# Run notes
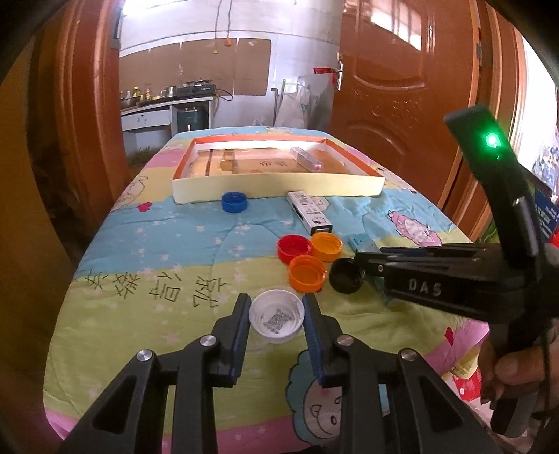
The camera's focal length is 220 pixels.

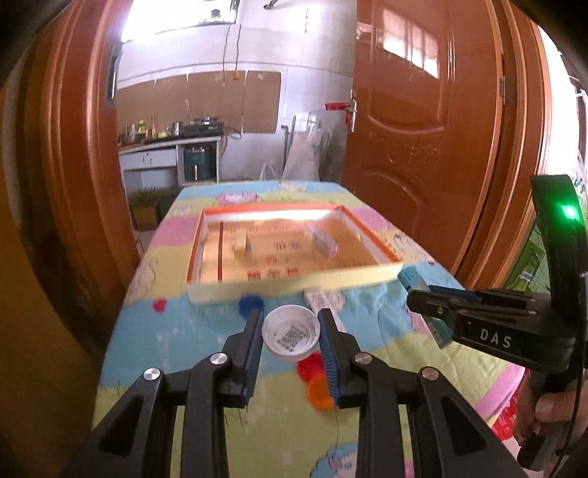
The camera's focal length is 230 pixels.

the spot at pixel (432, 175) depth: 0.611 m
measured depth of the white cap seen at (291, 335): 0.113 m
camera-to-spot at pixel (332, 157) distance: 1.676 m
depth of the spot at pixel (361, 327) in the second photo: 0.247 m
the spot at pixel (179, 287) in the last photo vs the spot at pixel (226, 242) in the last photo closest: the spot at pixel (179, 287) in the last photo
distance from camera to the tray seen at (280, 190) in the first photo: 0.266 m
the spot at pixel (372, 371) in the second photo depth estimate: 0.066 m
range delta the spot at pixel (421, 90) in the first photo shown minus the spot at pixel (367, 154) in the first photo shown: -0.391 m
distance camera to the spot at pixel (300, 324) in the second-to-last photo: 0.112 m
